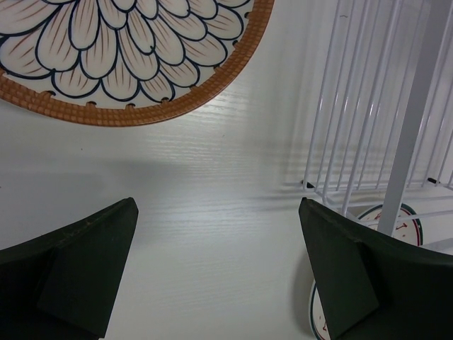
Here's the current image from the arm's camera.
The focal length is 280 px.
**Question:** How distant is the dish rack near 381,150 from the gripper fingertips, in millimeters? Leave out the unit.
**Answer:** 260

